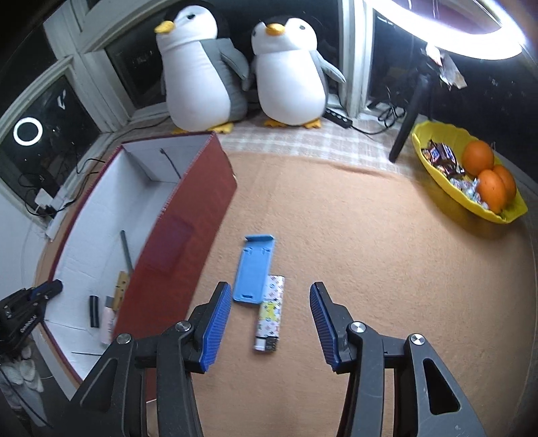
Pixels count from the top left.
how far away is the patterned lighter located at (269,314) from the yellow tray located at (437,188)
I'd say 31.6 cm.
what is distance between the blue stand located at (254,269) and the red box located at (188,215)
My estimate is 9.1 cm.
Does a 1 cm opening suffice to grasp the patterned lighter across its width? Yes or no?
No
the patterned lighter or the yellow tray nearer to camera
The patterned lighter, it seems.
